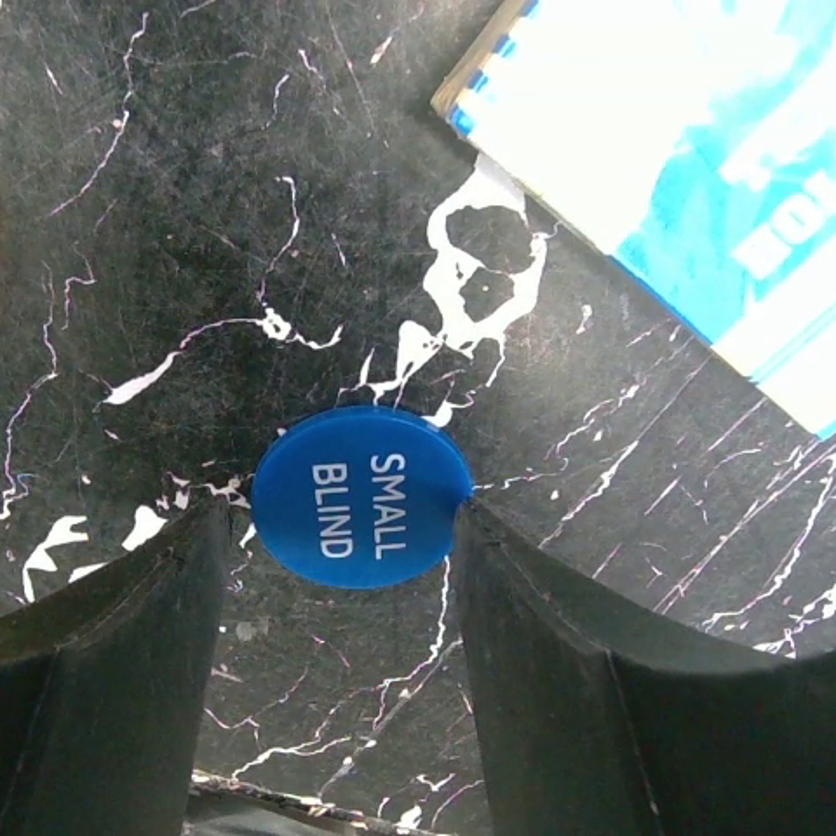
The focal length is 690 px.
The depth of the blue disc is 14.5 centimeters.
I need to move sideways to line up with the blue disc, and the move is 0.5 centimeters right.
